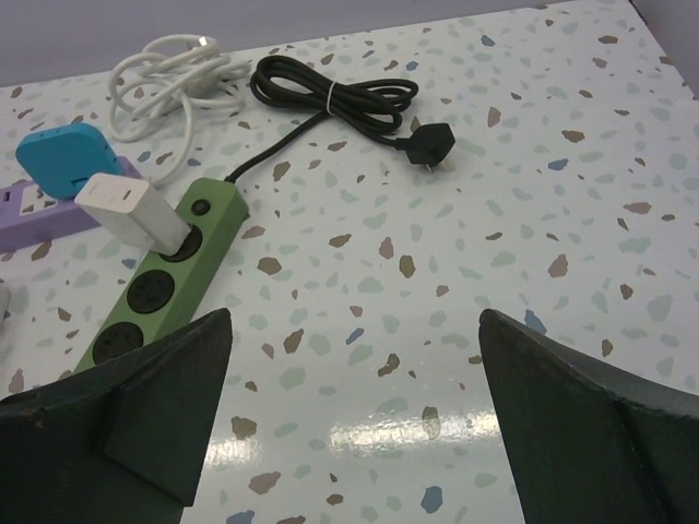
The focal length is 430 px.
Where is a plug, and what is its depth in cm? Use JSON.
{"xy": [433, 141], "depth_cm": 35.2}
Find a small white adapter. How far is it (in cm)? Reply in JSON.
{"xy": [125, 204], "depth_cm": 28.7}
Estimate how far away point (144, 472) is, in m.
0.090
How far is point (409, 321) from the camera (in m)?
0.319
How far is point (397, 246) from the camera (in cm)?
35.2
